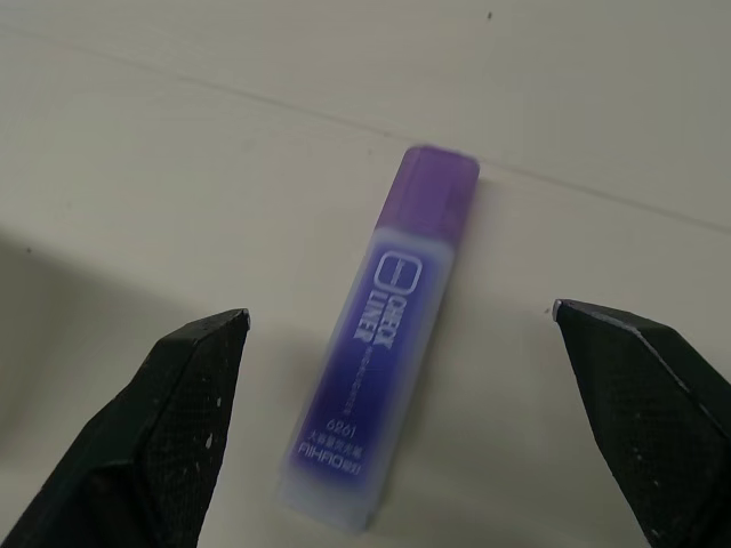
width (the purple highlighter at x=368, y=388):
26 mm
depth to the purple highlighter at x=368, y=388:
116 mm
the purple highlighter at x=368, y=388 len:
118 mm
